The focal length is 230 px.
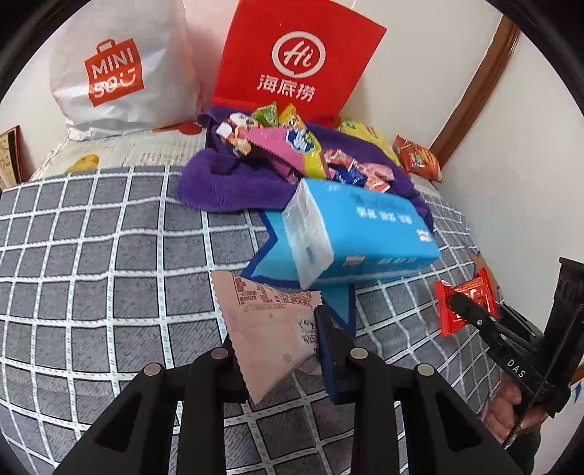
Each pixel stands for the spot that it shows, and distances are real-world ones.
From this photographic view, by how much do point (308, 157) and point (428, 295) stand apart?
0.225 meters

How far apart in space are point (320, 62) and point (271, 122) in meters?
0.145

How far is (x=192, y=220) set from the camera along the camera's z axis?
193 millimetres

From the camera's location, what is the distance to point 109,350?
0.348ft

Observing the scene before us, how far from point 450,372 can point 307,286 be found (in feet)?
0.671

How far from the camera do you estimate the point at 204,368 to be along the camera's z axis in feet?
0.214

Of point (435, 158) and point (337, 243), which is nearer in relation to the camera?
point (337, 243)

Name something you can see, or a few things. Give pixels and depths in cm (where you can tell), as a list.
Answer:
- white shopping bag (120,66)
- blue tissue pack (361,238): 16.7 cm
- pink snack packet (266,329)

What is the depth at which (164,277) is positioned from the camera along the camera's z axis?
0.505ft

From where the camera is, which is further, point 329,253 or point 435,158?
point 435,158

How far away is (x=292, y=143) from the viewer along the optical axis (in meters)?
0.223

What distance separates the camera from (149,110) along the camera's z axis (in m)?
0.229

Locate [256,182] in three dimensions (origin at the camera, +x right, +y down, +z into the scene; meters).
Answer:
(-0.028, -0.064, 0.195)

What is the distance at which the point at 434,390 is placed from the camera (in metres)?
0.049

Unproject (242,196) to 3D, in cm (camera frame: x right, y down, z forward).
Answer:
(-4.1, -5.1, 19.4)

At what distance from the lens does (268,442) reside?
105 millimetres

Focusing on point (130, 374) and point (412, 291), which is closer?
point (130, 374)

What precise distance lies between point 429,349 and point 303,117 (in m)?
0.392
